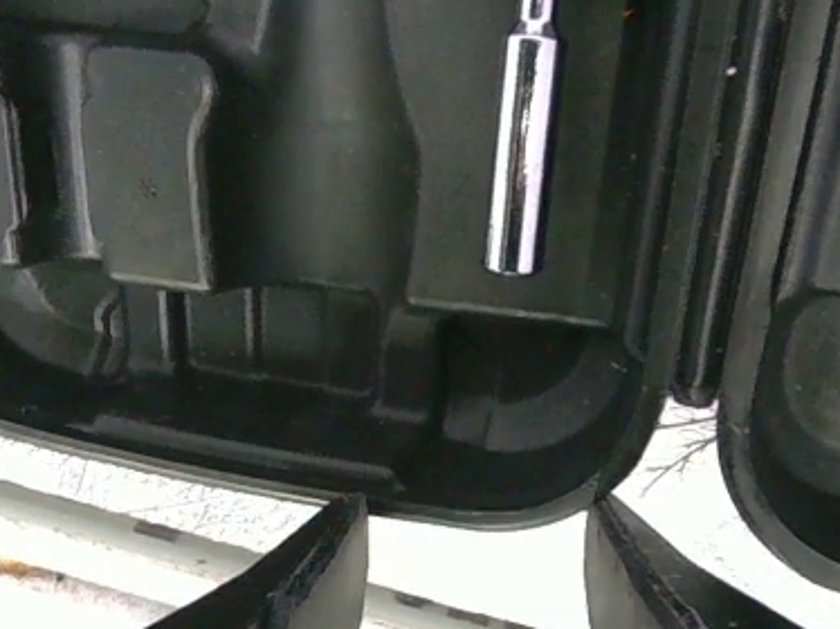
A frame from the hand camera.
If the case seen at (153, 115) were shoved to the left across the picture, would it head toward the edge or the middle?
the edge
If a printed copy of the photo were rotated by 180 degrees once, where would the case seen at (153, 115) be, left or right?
right
